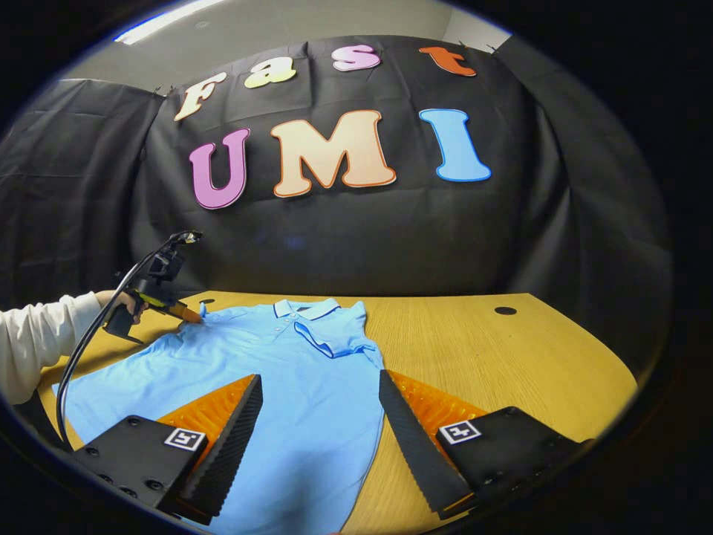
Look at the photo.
Q: Camera distance of the spot at 389,273, in cm?
A: 68.1cm from the camera.
Q: I want the one farther from the camera, the spot at 391,435 or the spot at 187,435.
A: The spot at 391,435 is deeper.
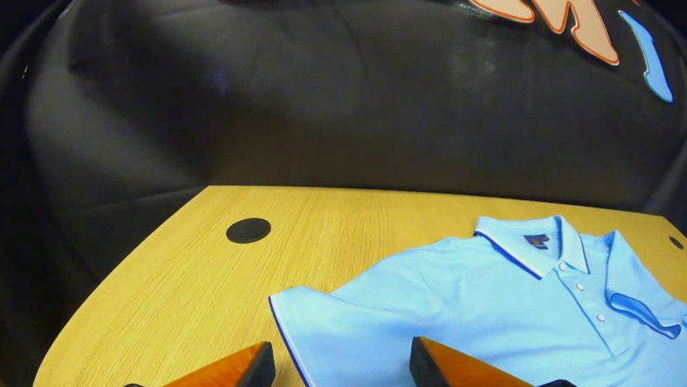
Q: Camera distance of the shirt at 525,318, in cm?
A: 16.0cm from the camera.
Q: I want the one farther from the camera, the spot at 149,161 or the table at 183,292.
A: The spot at 149,161 is deeper.
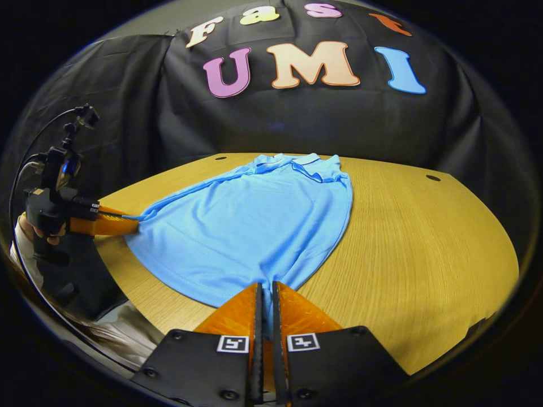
Q: Camera distance of the wooden table at 413,237, in cm?
A: 20.5cm from the camera.
Q: I want the one farther from the camera, the spot at 223,229 or the spot at 414,148.
A: The spot at 414,148 is deeper.
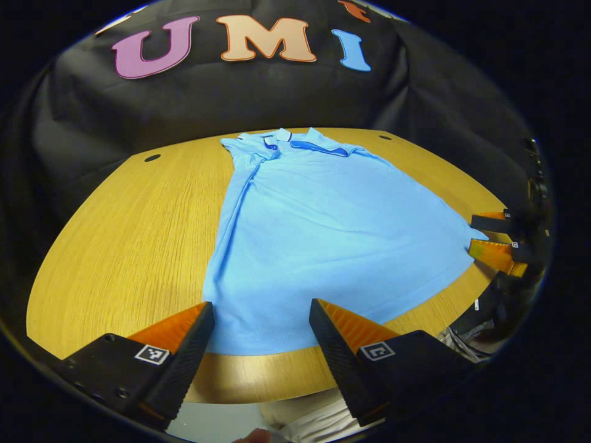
Q: Camera distance of the light blue polo shirt at 320,233, in cm?
A: 22.3cm from the camera.
Q: I want the one farther from the camera, the spot at 127,304 or the round wooden table at 136,233.
A: The round wooden table at 136,233 is deeper.
